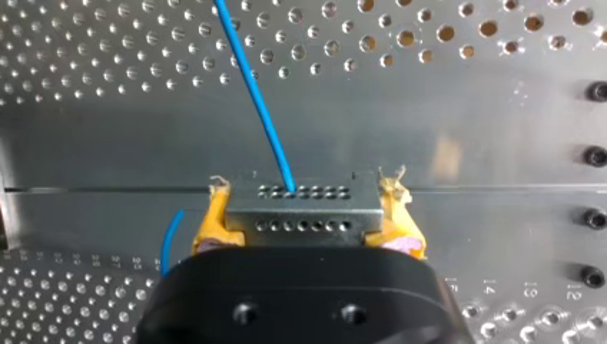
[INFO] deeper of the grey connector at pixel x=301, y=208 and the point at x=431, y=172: The point at x=431, y=172.
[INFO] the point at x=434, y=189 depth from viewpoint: 234 mm.
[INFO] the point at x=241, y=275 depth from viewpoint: 81 mm.
